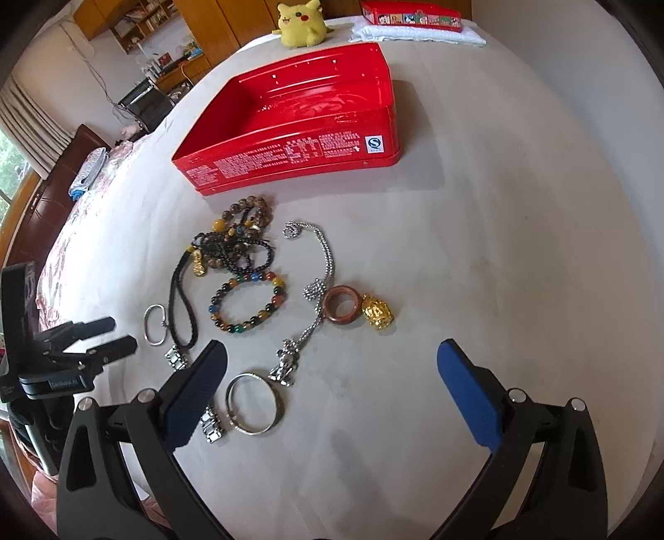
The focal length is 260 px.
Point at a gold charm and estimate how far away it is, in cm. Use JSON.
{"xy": [376, 312], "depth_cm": 17.2}
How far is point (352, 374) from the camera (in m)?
0.166
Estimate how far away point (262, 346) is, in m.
0.188
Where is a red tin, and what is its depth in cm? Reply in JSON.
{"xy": [291, 124], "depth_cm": 19.1}
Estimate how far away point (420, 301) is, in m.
0.175
